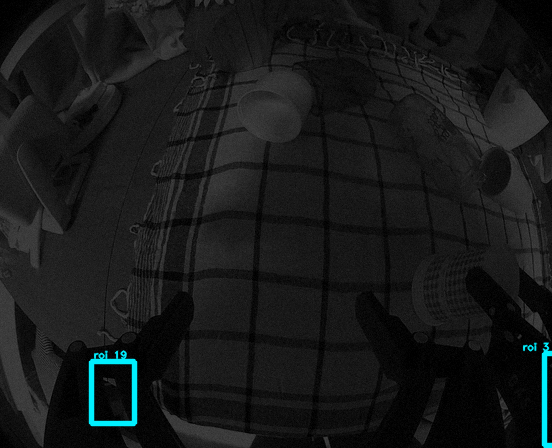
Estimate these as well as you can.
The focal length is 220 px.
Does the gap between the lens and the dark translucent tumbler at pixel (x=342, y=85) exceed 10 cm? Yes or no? Yes
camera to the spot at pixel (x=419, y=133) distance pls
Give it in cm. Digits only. 17.0
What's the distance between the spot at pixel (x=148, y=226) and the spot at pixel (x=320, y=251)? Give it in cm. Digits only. 17.7
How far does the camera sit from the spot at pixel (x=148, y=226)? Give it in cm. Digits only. 20.0
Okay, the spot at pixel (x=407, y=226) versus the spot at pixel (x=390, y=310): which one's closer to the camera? spot at pixel (x=390, y=310)
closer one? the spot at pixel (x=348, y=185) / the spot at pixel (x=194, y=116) spot at pixel (x=348, y=185)
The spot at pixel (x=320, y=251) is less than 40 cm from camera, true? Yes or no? Yes
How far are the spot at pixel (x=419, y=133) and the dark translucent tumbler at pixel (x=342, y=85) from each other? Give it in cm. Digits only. 10.9
